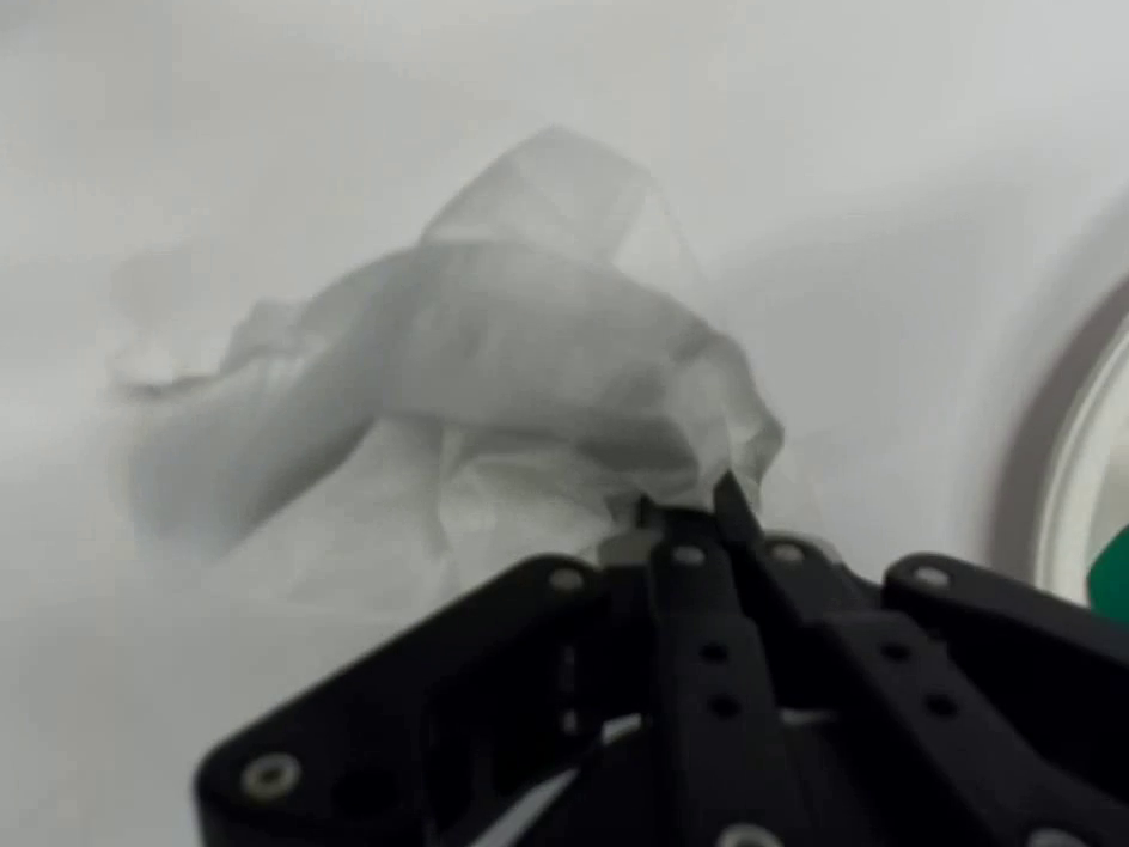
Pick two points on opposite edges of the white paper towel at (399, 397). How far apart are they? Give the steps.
True span ~ 11.1 cm
Endpoints: (131, 482), (700, 302)
Span in the image = sqrt((700 - 131)**2 + (482 - 302)**2) = 597 px
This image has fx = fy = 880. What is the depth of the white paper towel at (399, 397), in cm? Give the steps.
Depth = focal length * true span / span in the image = 880 * 11.1 / 597 = 16.4 cm
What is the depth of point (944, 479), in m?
0.20
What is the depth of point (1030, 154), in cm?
18.1
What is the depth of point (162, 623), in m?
0.17
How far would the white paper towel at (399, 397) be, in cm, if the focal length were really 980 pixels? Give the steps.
Depth = focal length * true span / span in the image = 980 * 11.1 / 597 = 18.2 cm
